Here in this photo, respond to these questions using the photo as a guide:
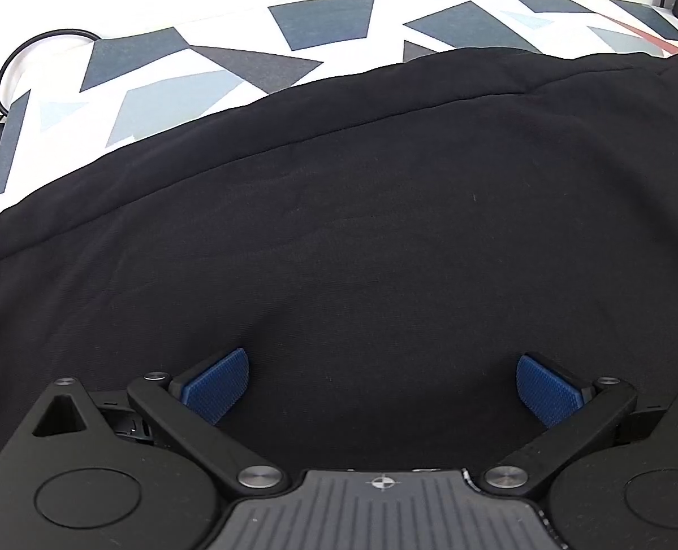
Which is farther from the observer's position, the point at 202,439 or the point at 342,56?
the point at 342,56

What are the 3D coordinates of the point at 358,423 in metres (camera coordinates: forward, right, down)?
(0.137, 0.006, 0.051)

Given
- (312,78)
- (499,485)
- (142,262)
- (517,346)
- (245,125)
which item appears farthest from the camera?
(312,78)

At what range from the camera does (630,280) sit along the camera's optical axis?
15.5 cm

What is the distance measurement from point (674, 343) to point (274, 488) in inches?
6.75

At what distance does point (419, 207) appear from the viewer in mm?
181

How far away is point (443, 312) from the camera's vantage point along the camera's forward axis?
0.509 ft

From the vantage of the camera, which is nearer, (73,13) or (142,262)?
(142,262)

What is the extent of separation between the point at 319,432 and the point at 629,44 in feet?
1.497

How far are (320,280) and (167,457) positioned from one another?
0.359 feet

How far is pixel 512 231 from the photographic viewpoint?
0.172m

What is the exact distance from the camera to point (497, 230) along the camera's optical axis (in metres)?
0.172

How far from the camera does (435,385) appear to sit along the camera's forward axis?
141mm

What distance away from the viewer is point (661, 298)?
148 mm

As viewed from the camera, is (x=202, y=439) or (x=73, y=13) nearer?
(x=202, y=439)

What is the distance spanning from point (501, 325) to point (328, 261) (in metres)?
0.073

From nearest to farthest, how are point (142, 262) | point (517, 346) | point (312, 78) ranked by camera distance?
point (517, 346)
point (142, 262)
point (312, 78)

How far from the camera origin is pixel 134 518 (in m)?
0.049

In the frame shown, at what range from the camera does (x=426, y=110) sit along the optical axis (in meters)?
0.211

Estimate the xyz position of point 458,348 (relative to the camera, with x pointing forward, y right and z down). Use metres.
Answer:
(0.147, 0.043, 0.027)

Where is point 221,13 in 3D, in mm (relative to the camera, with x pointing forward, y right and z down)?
(347, -123, -255)

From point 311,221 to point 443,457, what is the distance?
4.33 inches

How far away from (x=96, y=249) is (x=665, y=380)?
25.4 centimetres
